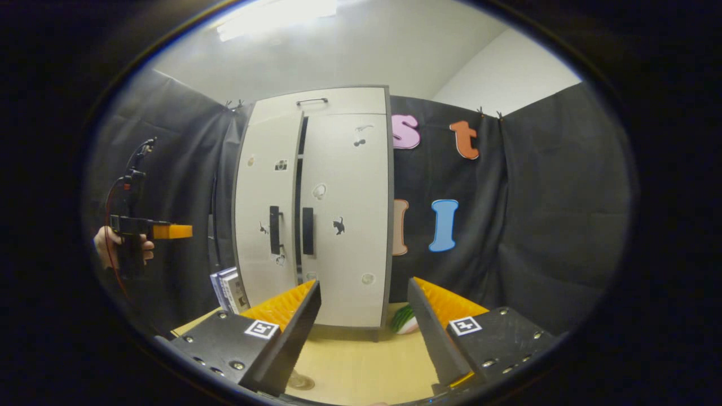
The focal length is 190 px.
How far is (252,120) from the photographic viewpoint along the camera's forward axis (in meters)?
0.524

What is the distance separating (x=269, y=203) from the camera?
0.474 metres

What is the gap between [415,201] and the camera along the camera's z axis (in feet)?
2.845

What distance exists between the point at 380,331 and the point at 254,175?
87.2 cm

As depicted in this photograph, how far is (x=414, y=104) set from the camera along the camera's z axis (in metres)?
0.870

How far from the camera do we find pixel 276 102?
532mm

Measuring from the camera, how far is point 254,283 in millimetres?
479

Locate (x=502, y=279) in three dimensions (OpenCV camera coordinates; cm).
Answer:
(84.0, 49.0, 75.2)

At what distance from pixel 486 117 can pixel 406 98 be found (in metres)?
0.571

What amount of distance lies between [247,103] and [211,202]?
0.676 metres

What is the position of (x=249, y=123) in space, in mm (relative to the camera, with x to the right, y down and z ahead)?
(-427, -364, 521)

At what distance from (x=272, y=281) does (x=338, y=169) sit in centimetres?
44.2

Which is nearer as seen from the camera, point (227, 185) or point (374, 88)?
point (374, 88)

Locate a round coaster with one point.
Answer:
(299,382)

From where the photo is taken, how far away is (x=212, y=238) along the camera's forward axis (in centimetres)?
65.6

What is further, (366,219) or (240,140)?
(240,140)

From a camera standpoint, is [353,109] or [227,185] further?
[227,185]

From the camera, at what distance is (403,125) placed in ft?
2.815
